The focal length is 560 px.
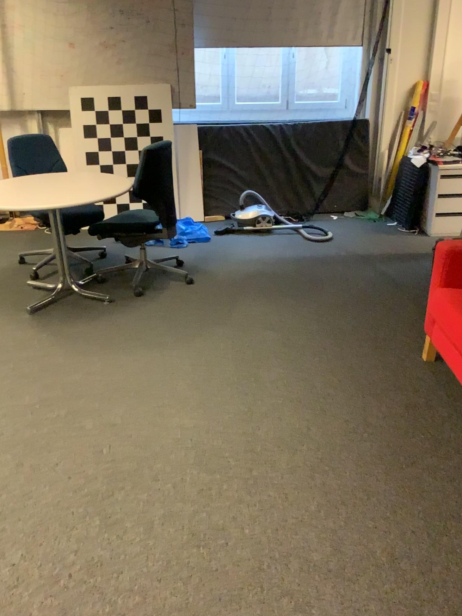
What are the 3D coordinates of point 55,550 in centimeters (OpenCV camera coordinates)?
(-56, 78, 183)

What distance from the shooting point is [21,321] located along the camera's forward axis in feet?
11.2

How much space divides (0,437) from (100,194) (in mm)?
1690

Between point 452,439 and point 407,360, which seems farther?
point 407,360

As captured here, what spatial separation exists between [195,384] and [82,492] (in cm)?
83

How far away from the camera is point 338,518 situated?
195 cm

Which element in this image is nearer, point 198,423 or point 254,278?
point 198,423

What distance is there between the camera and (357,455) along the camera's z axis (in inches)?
88.7

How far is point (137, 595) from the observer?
1.68 m

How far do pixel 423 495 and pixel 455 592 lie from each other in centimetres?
40

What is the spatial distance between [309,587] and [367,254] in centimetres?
315

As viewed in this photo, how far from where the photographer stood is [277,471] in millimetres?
2172

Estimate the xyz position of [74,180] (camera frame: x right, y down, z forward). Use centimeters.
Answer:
(-104, -85, 372)

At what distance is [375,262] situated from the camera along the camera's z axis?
14.1 feet

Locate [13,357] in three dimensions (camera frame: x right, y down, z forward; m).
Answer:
(-1.16, 0.26, 3.00)

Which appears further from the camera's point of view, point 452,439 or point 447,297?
point 447,297

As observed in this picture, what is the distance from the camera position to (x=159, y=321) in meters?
3.40

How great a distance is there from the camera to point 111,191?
350cm

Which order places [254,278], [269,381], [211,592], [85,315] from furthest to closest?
1. [254,278]
2. [85,315]
3. [269,381]
4. [211,592]

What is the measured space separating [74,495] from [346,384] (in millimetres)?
1349

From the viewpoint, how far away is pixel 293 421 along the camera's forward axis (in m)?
2.47

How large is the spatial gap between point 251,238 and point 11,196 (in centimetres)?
211

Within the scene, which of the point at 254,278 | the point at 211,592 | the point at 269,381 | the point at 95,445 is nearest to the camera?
the point at 211,592
